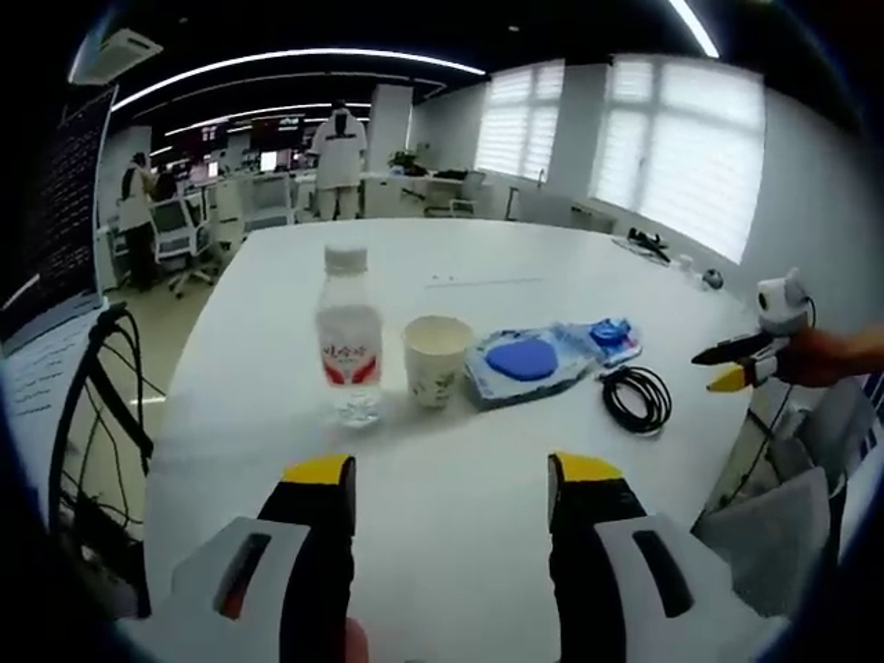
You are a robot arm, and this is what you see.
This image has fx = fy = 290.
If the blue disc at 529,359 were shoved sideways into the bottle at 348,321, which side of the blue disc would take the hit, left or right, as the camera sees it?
Left
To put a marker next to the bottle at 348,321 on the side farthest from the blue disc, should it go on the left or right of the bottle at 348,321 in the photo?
Left
